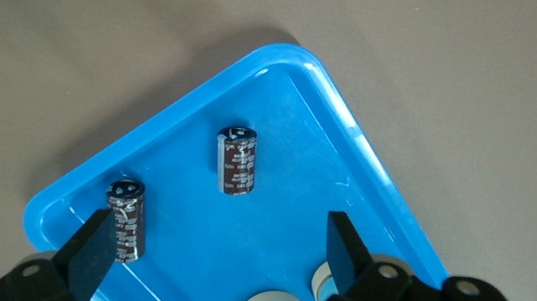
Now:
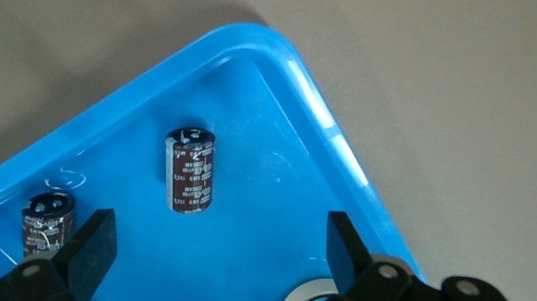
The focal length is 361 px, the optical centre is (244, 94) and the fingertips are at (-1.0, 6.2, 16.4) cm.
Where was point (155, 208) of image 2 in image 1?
[208, 192]
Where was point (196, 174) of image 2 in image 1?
[243, 163]
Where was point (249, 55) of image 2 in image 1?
[284, 67]
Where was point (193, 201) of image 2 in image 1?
[240, 185]
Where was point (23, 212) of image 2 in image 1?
[107, 194]
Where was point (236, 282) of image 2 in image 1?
[273, 256]
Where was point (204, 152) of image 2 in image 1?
[249, 146]
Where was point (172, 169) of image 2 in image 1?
[224, 159]
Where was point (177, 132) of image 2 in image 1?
[226, 130]
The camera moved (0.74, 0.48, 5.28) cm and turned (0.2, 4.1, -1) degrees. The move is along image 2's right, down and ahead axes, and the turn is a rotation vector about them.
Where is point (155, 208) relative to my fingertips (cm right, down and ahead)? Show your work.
Same point in image 1: (208, 192)
Lens distortion: small
Without the rotation = (208, 192) rotated by (-0.2, -4.1, 1) degrees = (180, 193)
Parallax in x = 180 - 155 = 25 px
Pixels from centre = 180 - 244 = -64 px
Depth = (focal length * move right - pixels from centre * move ahead) / parallax = (361 * 0.74 - (-64) * 5.28) / 25 = (267.14 - (-337.92)) / 25 = 605.06 / 25 = 24.2 cm
Right of the camera = (x - centre x) * depth / focal length = (155 - 244) * 24.2 / 361 = -6.0 cm
Down from the camera = (y - centre y) * depth / focal length = (208 - 94) * 24.2 / 361 = 7.6 cm
From the fingertips = (right, down, depth) - fingertips = (-6.0, 7.6, 24.2) - (-1.0, 6.2, 16.4) = (-5.0, 1.4, 7.8) cm
Between the fingers? no
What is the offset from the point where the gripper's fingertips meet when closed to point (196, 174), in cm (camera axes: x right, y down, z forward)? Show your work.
Same point in image 1: (243, 163)
Lens distortion: small
Without the rotation = (243, 163) rotated by (-0.2, -4.1, 1) degrees = (216, 164)
Parallax in x = 216 - 196 = 20 px
Pixels from centre = 216 - 244 = -28 px
Depth = (focal length * move right - pixels from centre * move ahead) / parallax = (361 * 0.74 - (-28) * 5.28) / 20 = (267.14 - (-147.84)) / 20 = 414.98 / 20 = 20.7 cm
Right of the camera = (x - centre x) * depth / focal length = (196 - 244) * 20.7 / 361 = -2.8 cm
Down from the camera = (y - centre y) * depth / focal length = (174 - 94) * 20.7 / 361 = 4.6 cm
From the fingertips = (right, down, depth) - fingertips = (-2.8, 4.6, 20.7) - (-1.0, 6.2, 16.4) = (-1.8, -1.6, 4.3) cm
Between the fingers? no
